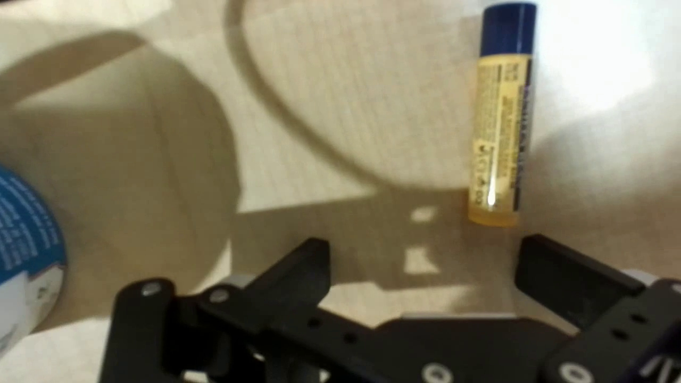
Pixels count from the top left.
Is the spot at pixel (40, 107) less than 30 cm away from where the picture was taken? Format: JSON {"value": true}
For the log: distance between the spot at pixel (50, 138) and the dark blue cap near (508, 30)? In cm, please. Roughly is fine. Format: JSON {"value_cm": 15}
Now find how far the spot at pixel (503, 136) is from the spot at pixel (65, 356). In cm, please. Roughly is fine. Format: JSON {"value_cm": 17}
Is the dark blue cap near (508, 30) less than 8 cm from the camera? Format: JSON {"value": false}
